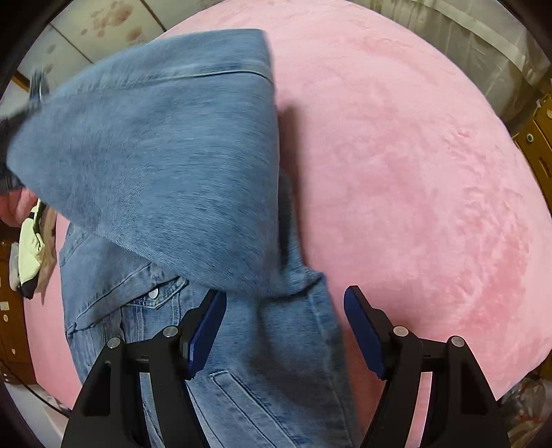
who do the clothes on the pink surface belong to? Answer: can't tell from the photo
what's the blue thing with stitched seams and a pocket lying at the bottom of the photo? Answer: it's a piece of denim clothing, probably a pair of jeans.
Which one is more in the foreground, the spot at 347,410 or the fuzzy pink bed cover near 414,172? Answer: The spot at 347,410.
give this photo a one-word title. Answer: laundry
